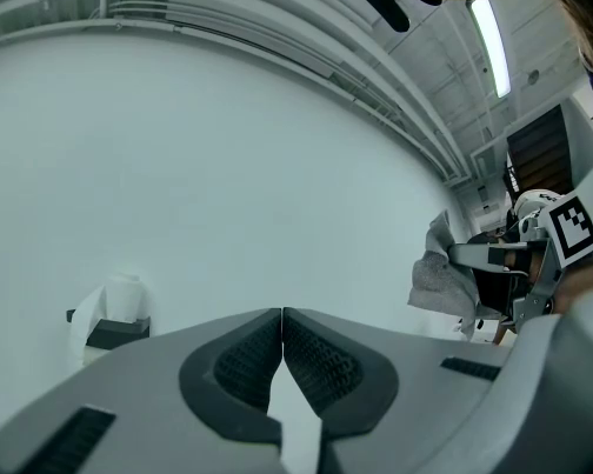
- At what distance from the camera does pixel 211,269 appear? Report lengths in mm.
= 475
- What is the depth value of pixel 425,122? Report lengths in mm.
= 1566
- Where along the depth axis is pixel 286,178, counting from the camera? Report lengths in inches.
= 28.0
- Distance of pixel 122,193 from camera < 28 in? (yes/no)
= yes
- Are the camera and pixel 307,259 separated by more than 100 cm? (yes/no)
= no
